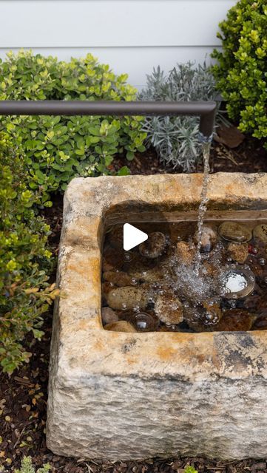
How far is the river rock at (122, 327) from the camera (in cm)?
243.9
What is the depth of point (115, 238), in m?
2.756
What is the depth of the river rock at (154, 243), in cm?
276.8
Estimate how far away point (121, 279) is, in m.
2.654
